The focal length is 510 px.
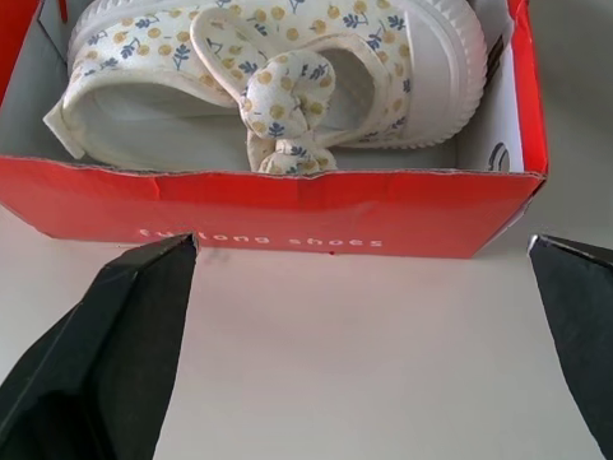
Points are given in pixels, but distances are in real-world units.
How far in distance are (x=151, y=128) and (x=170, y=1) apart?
54 mm

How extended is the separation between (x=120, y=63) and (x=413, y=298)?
143 millimetres

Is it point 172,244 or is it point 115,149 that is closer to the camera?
point 172,244

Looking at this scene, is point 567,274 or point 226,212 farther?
point 226,212

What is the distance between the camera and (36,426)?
0.058m

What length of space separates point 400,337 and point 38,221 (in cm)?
15.4

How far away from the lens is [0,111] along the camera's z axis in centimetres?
18.6

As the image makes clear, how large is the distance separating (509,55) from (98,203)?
0.157 meters

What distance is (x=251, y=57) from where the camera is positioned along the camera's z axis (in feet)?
0.573

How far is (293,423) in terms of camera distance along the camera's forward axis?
18.8 centimetres

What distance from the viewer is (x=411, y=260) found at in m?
0.213

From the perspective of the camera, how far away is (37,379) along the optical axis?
62 mm

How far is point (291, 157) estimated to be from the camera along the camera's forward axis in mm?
172

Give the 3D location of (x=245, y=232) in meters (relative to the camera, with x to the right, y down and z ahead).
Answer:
(-0.024, 0.001, 0.200)

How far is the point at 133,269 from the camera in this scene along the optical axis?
76 millimetres

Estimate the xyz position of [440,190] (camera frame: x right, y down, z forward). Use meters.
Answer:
(0.042, -0.012, 0.155)

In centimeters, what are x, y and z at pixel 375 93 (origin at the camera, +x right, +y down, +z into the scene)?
(2.5, -5.0, 18.3)

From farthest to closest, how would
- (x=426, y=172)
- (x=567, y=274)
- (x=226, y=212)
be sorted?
(x=226, y=212)
(x=426, y=172)
(x=567, y=274)

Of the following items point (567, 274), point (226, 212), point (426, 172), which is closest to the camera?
point (567, 274)

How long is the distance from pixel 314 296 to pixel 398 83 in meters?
0.091

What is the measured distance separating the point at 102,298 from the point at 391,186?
0.103 metres

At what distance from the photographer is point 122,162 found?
0.202 m

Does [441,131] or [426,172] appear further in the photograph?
[441,131]
